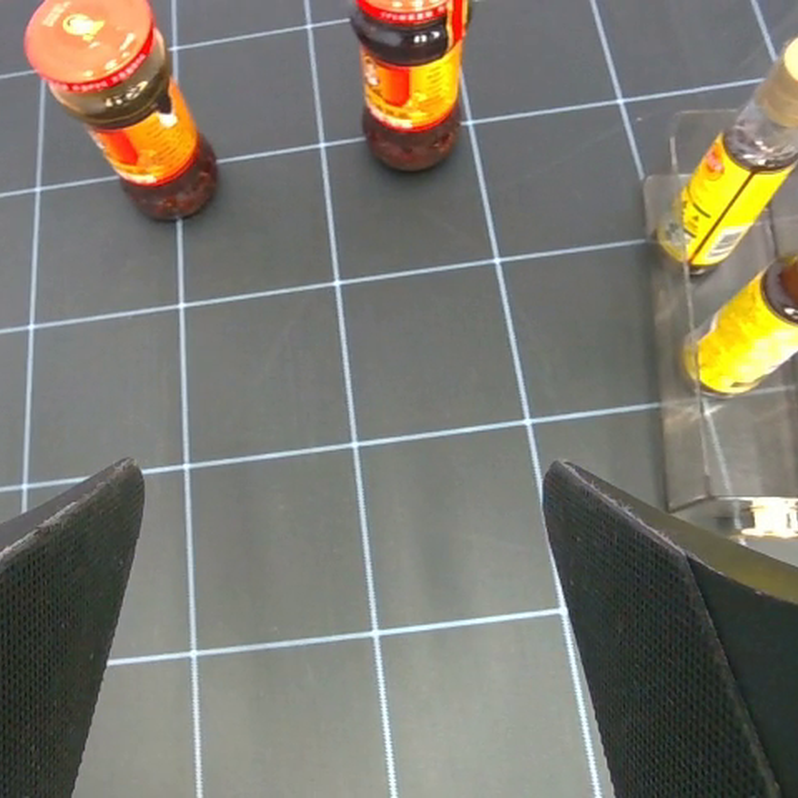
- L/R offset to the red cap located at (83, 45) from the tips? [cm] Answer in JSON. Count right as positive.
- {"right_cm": -13.2}
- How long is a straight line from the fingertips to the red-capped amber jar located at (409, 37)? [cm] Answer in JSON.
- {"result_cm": 27.5}
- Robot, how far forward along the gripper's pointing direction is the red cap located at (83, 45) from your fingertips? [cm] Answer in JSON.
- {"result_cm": 26.5}
